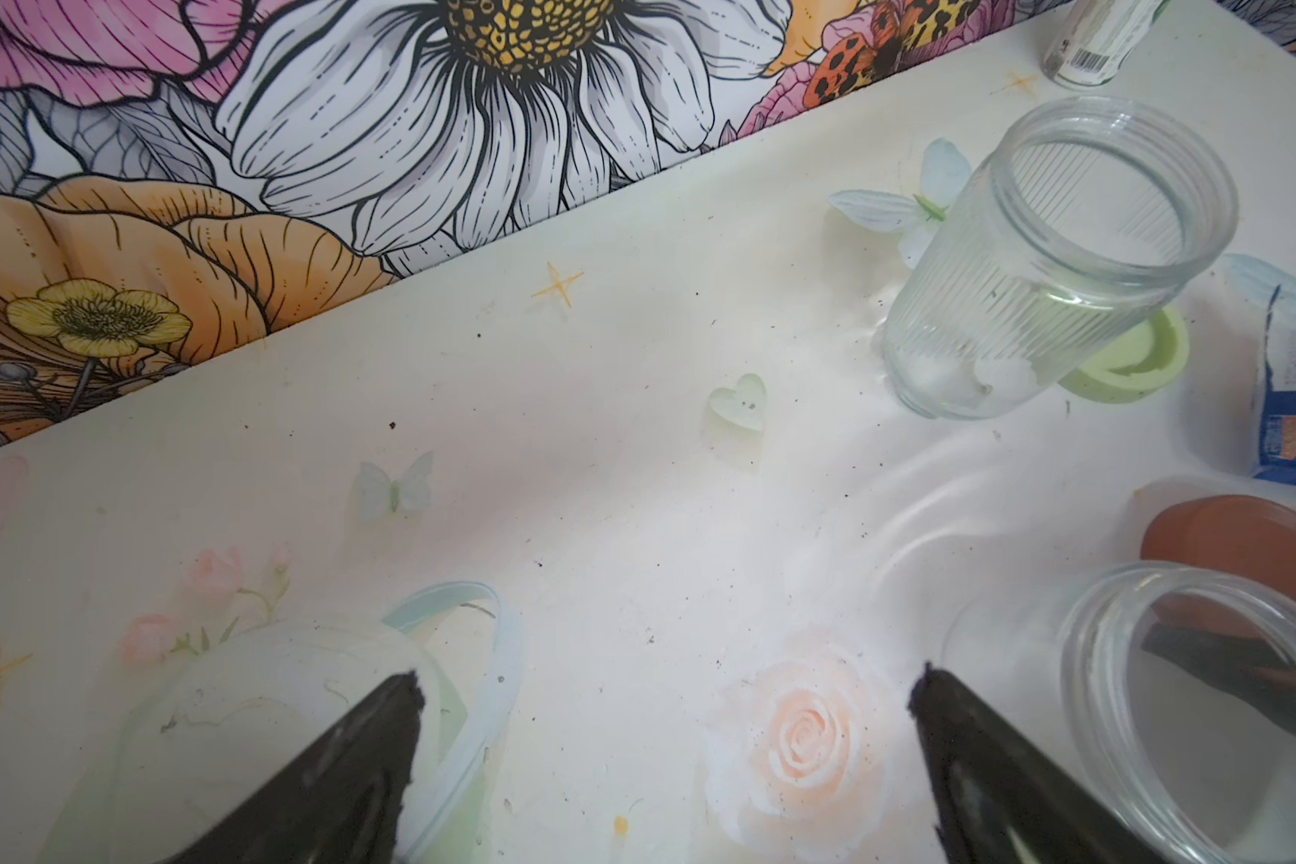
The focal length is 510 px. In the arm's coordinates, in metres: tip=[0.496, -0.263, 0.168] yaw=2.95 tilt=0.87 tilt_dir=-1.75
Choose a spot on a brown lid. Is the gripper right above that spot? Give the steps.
Brown lid: pixel (1233, 533)
Going straight down, the gripper lands at: (681, 671)
Offset right in the image ≈ 0.265 m
Offset up in the image ≈ 0.055 m
Image right, in the arm's axes = (cos(yaw), sin(yaw)) = (cos(2.95), sin(2.95)) = (-0.982, 0.190)
Image up, in the arm's axes = (-sin(yaw), cos(yaw)) = (-0.190, -0.982)
Move = offset right × image right + offset up × image up = 0.265 × (-0.982, 0.190) + 0.055 × (-0.190, -0.982) = (-0.271, -0.004) m
Target = tip + move = (0.496, -0.263) + (-0.271, -0.004) = (0.225, -0.267) m
Length of the move = √((-0.271)² + (-0.004)²) = 0.271 m
Lined up (within 0.02 m)? 0.271 ≥ 0.02, so no
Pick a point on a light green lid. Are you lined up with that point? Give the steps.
Light green lid: pixel (1137, 366)
Going straight down, the gripper lands at: (681, 671)
Offset right in the image ≈ 0.262 m
Offset up in the image ≈ 0.146 m
Image right, in the arm's axes = (cos(yaw), sin(yaw)) = (cos(2.95), sin(2.95)) = (-0.982, 0.190)
Image up, in the arm's axes = (-sin(yaw), cos(yaw)) = (-0.190, -0.982)
Move = offset right × image right + offset up × image up = 0.262 × (-0.982, 0.190) + 0.146 × (-0.190, -0.982) = (-0.285, -0.094) m
Target = tip + move = (0.496, -0.263) + (-0.285, -0.094) = (0.211, -0.357) m
Length of the move = √((-0.285)² + (-0.094)²) = 0.300 m
Lined up (within 0.02 m)? 0.300 ≥ 0.02, so no
